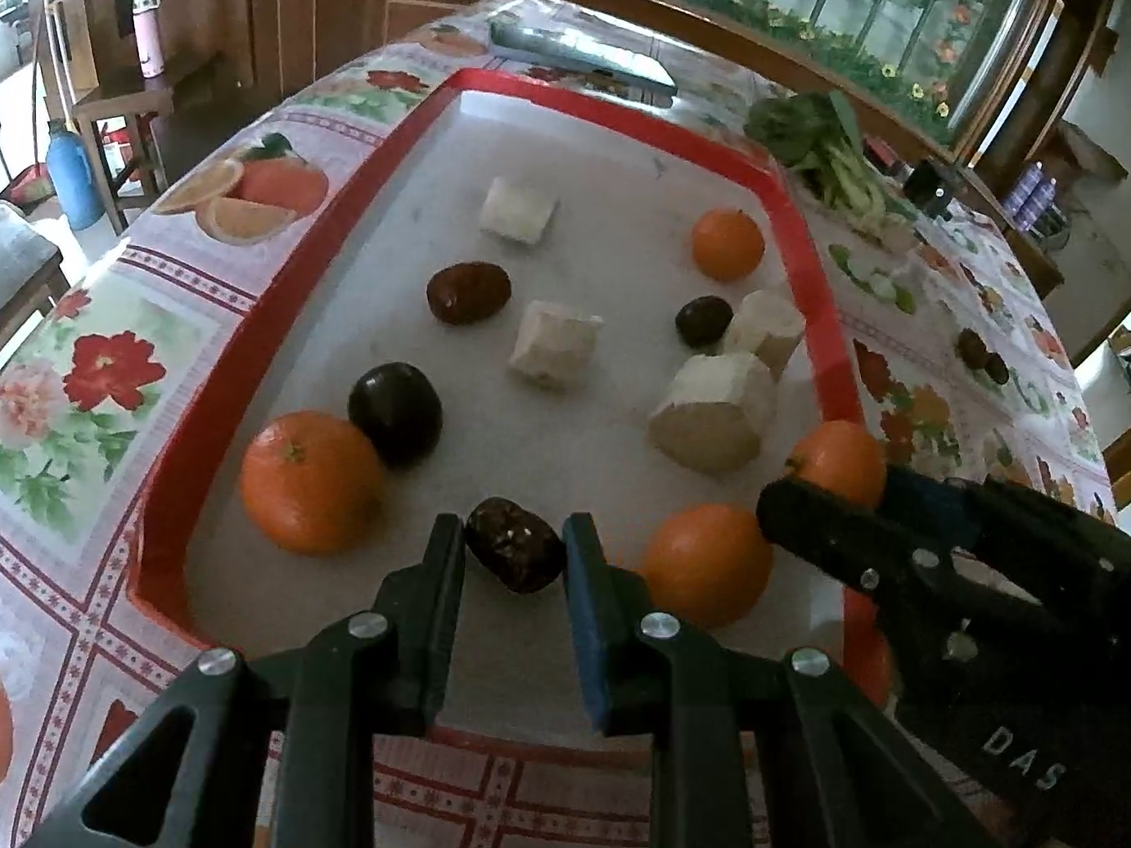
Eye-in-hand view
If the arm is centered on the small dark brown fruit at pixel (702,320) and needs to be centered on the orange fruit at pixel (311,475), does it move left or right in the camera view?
left
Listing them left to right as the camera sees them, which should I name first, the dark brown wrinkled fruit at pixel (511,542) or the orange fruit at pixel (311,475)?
the orange fruit
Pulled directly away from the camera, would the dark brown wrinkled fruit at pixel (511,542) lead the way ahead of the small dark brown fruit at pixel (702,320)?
no
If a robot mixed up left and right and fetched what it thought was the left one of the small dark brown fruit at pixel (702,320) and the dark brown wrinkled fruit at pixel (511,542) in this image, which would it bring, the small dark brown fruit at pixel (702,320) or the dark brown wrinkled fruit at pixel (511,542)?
the small dark brown fruit
